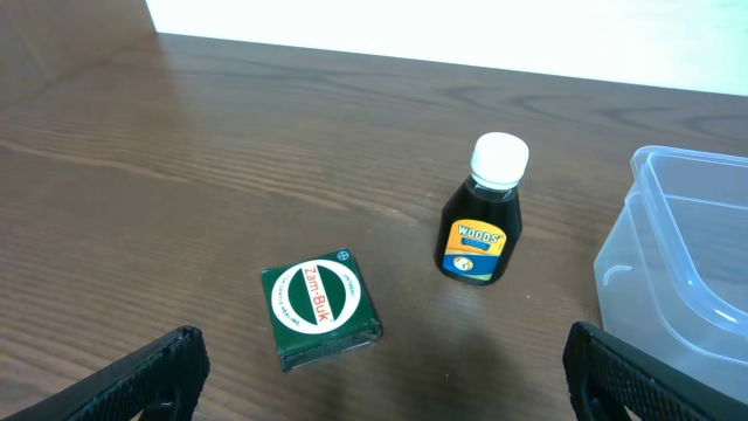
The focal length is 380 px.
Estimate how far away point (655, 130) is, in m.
0.447
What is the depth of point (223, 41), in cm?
62.8
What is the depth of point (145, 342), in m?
0.244
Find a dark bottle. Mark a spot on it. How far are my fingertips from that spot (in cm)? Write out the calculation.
Where the fingertips would meet: pixel (372, 345), depth ~ 9.5 cm
Dark bottle: pixel (482, 218), depth ~ 23.8 cm
Forward = object depth - fingertip depth = 23.8 - 9.5 = 14.3 cm
Right of the fingertips ~ 6.7 cm
Down from the fingertips ~ -3.0 cm
Total distance = sqrt(forward**2 + right**2 + down**2) = sqrt(14.3**2 + 6.7**2 + (-3.0)**2) = 16.1 cm
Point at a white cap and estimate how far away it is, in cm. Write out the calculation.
Position in the image: (503, 152)
Opposite edges: (492, 189), (506, 133)
Size in pixels = sqrt((506 - 492)**2 + (189 - 133)**2) = 58 px
True size ~ 3.4 cm
Depth = focal length * true size / size in pixels = 380 * 3.4 / 58 = 22.3 cm
